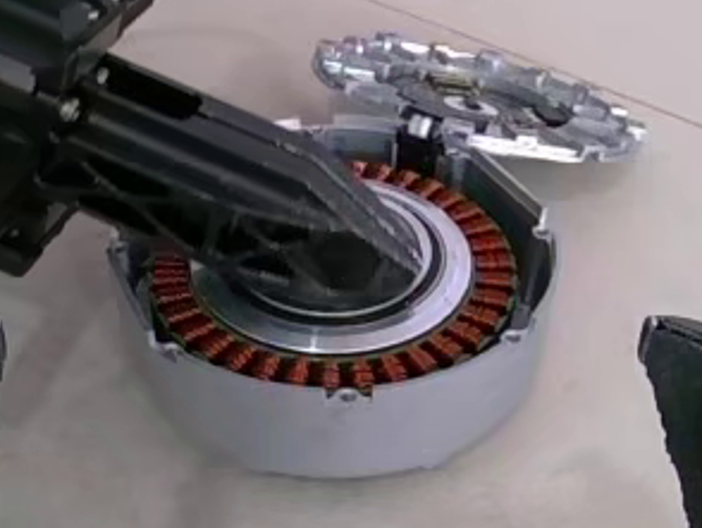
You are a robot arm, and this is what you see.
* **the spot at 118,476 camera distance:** 181 mm.
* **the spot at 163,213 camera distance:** 173 mm.
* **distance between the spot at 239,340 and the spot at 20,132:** 56 mm.
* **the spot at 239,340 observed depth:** 179 mm.
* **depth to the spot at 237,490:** 179 mm.
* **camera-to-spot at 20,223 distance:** 174 mm.
